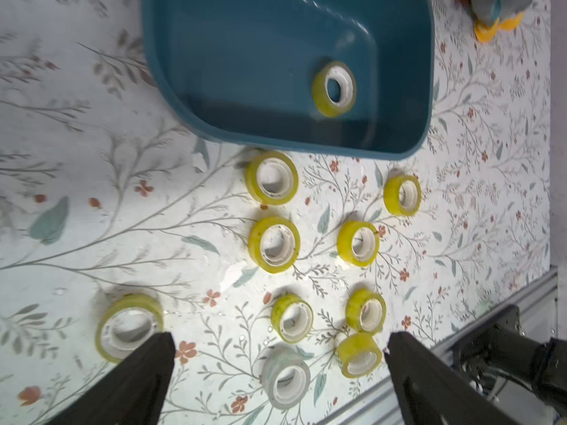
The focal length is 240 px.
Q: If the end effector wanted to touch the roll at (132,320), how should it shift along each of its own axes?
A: Left 4.8in, down 2.8in, forward 2.7in
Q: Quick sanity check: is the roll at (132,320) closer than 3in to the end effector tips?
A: No
